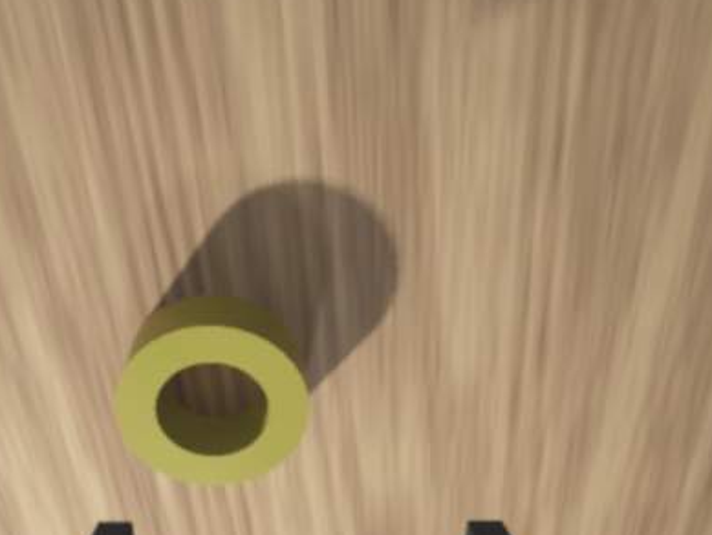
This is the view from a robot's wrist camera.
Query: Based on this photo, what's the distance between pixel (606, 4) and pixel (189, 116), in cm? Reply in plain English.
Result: A straight line from pixel (606, 4) to pixel (189, 116) would be 10.3 centimetres long.
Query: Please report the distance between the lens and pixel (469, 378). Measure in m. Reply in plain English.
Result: Pixel (469, 378) sits 0.209 metres from the camera.
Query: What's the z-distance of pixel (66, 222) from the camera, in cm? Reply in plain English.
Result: From the viewpoint of this photo, pixel (66, 222) is 17.1 centimetres away.
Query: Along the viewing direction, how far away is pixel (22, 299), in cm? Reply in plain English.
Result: In this image, the depth of pixel (22, 299) is roughly 17.8 centimetres.
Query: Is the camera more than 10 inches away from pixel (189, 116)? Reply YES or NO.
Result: NO
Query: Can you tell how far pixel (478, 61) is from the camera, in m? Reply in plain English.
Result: From the lens, pixel (478, 61) is about 0.172 metres away.
